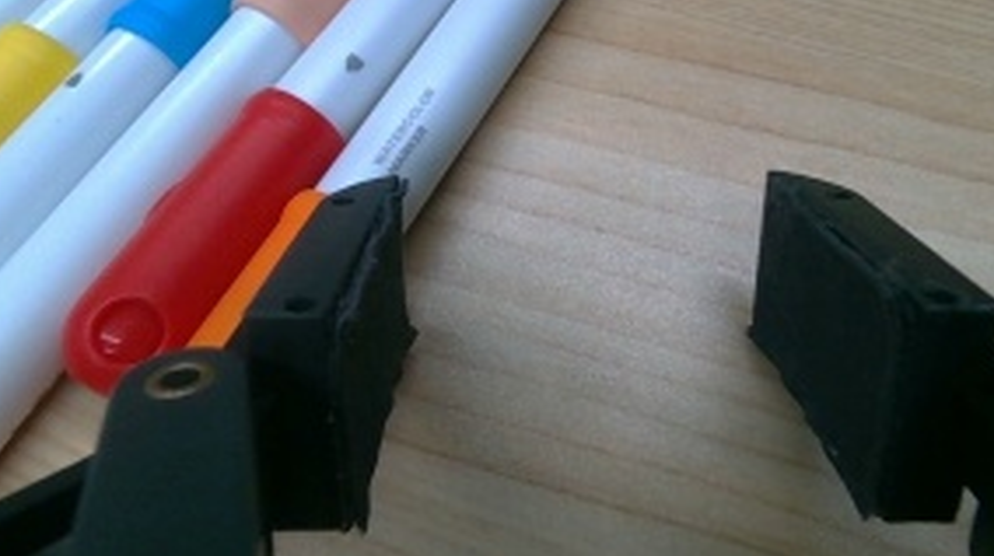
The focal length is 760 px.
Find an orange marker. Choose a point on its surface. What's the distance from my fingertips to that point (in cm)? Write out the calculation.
Where the fingertips would meet: at (577, 222), depth ≈ 11.2 cm
Orange marker: at (477, 47), depth ≈ 12.1 cm
Ahead = object depth − fingertip depth = 12.1 − 11.2 = 0.9 cm
Right of the fingertips ≈ -1.5 cm
Down from the fingertips ≈ -2.7 cm
Distance = √(ahead² + right² + down²) = √(0.9² + (-1.5)² + (-2.7)²) = 3.2 cm
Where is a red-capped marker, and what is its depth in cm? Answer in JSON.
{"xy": [306, 131], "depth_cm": 11.2}
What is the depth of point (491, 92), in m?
0.125
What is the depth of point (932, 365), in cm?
6.4
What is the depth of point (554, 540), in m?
0.096
